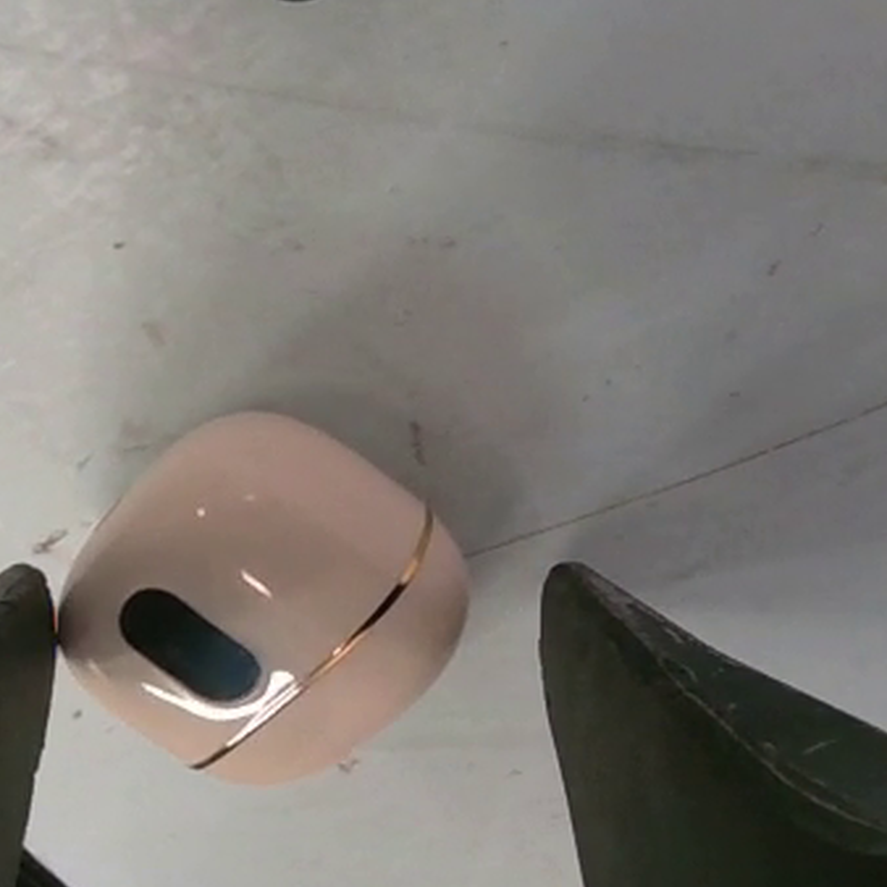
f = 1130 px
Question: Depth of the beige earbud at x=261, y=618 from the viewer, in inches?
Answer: about 5.2 in

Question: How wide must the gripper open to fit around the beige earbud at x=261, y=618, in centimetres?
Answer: about 4.3 cm

